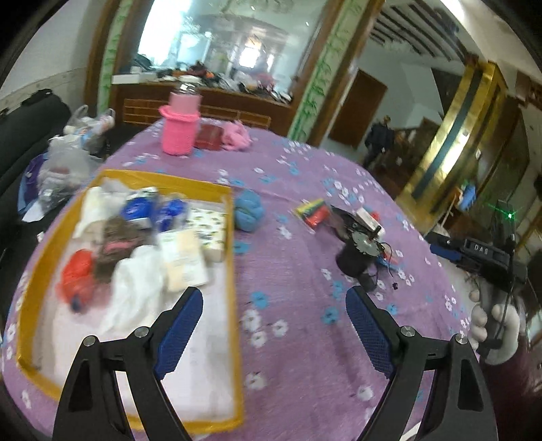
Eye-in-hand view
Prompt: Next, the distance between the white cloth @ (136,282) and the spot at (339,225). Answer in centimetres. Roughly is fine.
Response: about 34 cm

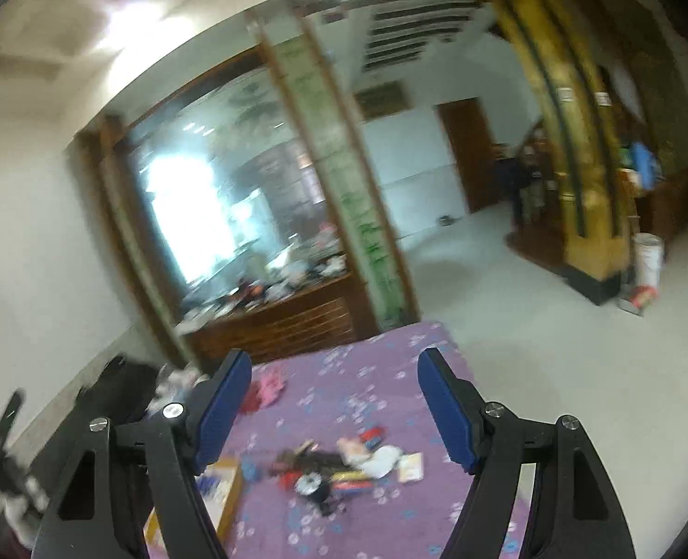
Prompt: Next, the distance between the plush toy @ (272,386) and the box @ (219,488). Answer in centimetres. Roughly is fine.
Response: about 42 cm

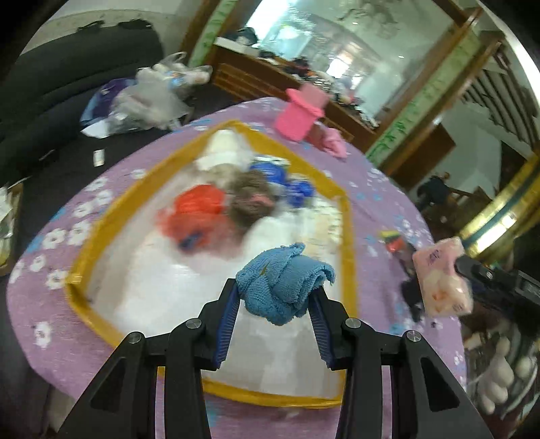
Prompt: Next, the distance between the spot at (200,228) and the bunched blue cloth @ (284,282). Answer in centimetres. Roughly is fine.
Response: about 10 cm

